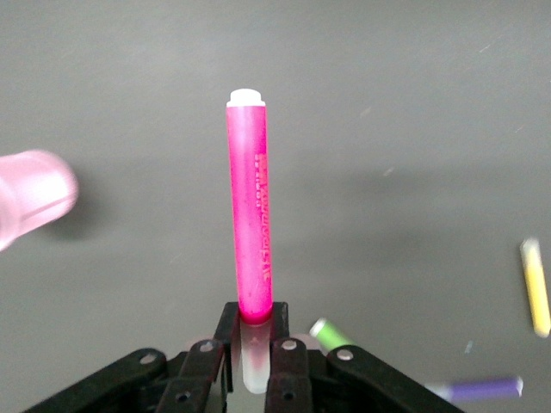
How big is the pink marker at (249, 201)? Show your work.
Actual size ≈ 10.1 cm
Edges: (245, 88), (255, 323)
Size in pixels = √((255 − 245)² + (323 − 88)²) = 235 px
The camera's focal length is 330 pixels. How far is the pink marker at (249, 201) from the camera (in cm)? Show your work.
Depth = focal length × actual size / size in pixels = 330 × 10.1 / 235 = 14.2 cm
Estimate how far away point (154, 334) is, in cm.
45.0
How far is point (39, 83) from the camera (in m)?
0.354
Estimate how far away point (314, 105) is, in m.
0.363
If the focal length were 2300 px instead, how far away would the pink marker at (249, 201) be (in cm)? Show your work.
Depth = focal length × actual size / size in pixels = 2300 × 10.1 / 235 = 98.9 cm
